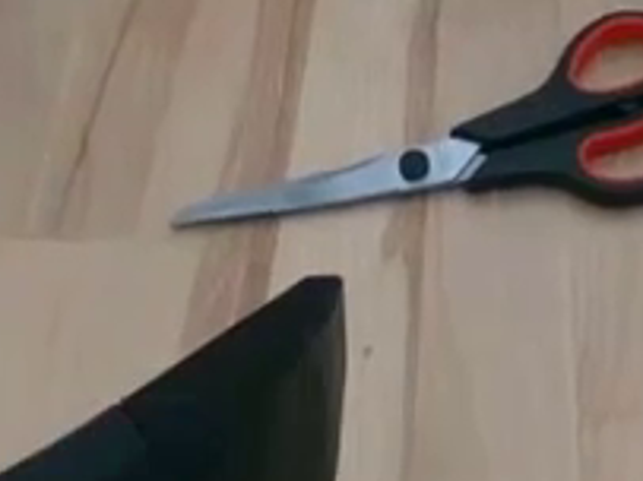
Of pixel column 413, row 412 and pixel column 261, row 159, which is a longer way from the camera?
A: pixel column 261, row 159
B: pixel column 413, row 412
A
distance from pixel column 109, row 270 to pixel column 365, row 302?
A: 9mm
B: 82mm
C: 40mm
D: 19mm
B
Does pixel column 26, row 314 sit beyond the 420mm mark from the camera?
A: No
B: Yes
A
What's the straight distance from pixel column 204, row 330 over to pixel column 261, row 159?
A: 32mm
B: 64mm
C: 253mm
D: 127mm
B
